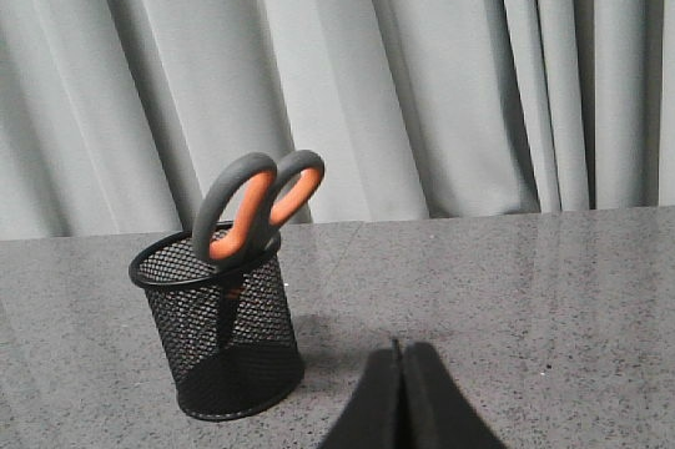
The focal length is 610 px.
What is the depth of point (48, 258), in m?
0.659
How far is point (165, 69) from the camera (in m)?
0.614
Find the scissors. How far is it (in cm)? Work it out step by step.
Position in the image: (265, 211)
Opposite edges: (206, 262), (289, 154)
Span in the image = sqrt((289 - 206)^2 + (262 - 154)^2) = 136 px
Real span ≈ 7.1 cm
Depth = focal length * real span / span in the image = 610 * 7.1 / 136 = 31.8 cm
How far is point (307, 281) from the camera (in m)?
0.531
